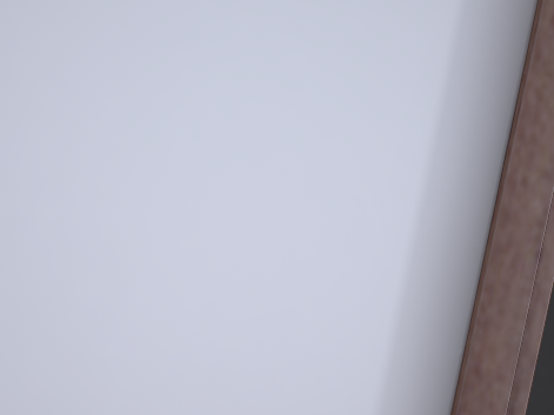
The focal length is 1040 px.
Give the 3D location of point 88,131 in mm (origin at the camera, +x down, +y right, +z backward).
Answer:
(-86, -212, -1186)

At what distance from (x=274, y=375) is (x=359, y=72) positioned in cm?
36

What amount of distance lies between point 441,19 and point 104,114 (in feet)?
1.32

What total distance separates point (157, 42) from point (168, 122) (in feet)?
0.30

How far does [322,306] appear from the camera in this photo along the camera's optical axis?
3.96ft

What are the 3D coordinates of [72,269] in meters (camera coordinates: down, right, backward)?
(0.07, -0.23, -1.18)

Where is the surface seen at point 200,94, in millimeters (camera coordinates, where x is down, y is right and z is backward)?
(-128, -87, -1197)

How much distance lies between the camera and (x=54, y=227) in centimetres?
118

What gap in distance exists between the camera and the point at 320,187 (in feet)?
3.96

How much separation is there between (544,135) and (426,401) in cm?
33

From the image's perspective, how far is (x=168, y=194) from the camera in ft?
3.91

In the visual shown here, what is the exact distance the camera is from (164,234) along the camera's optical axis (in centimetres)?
119

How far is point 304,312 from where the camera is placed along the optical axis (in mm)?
1204

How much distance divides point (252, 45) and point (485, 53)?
0.88 ft

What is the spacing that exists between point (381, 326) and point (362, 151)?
205mm

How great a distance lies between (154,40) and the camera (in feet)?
3.92

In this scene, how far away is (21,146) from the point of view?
3.87 feet

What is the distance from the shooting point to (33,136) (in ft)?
3.88
